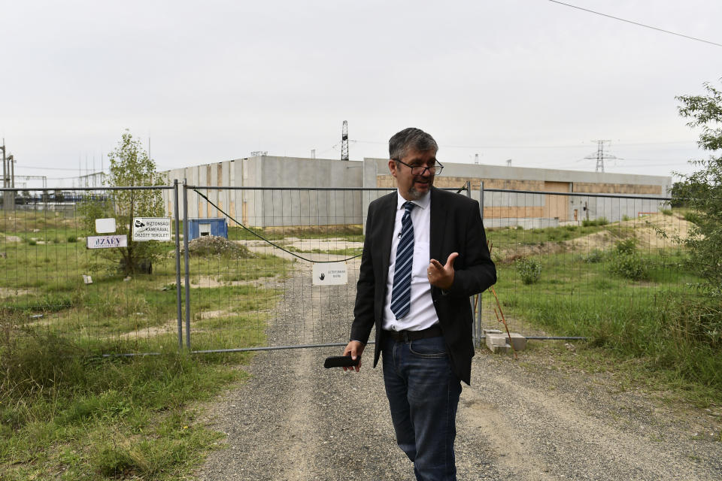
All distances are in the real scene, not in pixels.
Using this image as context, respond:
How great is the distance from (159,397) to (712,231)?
6265 mm

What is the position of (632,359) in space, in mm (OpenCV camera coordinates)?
(3282, 1439, 5914)

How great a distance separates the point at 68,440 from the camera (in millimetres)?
4008

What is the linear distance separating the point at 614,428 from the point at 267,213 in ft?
86.4

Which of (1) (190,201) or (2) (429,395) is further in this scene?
(1) (190,201)

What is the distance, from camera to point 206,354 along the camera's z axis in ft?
20.1

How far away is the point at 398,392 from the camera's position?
97.0 inches

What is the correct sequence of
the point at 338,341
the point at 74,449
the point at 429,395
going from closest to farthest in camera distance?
the point at 429,395 < the point at 74,449 < the point at 338,341

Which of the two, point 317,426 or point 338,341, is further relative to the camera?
point 338,341

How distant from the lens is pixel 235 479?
3.44 meters

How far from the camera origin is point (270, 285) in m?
11.9

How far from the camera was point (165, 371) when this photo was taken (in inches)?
209

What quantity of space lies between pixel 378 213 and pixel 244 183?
41.3m

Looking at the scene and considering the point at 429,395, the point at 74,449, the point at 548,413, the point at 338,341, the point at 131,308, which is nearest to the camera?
the point at 429,395

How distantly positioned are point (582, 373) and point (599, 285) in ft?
22.5

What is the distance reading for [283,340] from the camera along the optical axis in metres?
7.10

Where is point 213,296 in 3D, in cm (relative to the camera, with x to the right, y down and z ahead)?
(-328, 124, 1086)

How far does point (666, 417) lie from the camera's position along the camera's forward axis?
4496mm

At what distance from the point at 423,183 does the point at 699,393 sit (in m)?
4.44

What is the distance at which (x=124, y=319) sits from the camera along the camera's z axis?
27.8 ft

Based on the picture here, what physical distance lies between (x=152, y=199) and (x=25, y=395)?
8491 mm

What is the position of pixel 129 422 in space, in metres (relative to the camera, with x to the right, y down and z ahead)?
(-2.02, 1.59, 4.29)

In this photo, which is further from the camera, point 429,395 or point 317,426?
point 317,426
